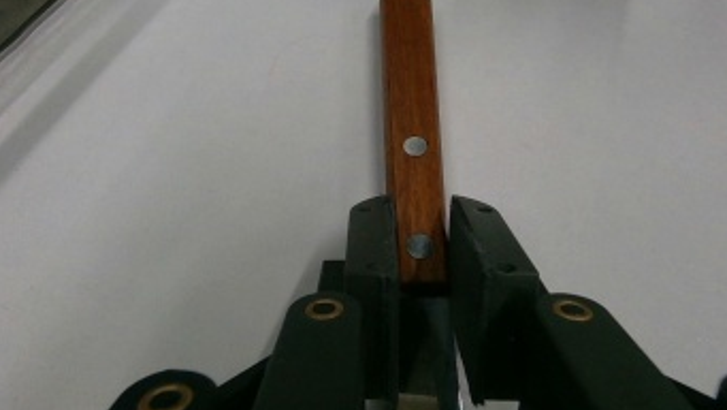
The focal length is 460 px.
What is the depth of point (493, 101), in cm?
13.4
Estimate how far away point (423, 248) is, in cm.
9.0
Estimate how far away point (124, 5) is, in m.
0.149
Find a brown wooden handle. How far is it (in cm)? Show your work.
Location: (414, 191)
Edge pixels: (386, 137), (437, 134)
Size in pixels = sqrt((437 - 386)^2 + (137 - 134)^2) = 51 px
True size: about 1.1 cm
Depth = focal length * true size / size in pixels = 460 * 1.1 / 51 = 9.9 cm
